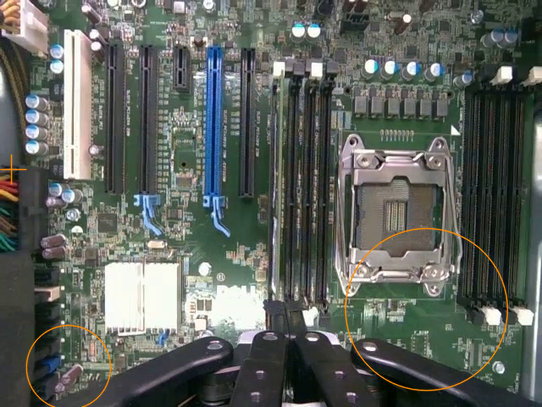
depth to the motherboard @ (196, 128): 20.9 cm
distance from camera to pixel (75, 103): 19.4 cm
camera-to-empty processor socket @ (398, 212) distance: 21.2 cm
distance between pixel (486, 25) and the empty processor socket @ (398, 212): 13.4 cm
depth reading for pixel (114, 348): 21.1 cm
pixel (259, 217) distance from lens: 21.2 cm
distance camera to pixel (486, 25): 21.3 cm
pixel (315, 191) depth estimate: 21.1 cm
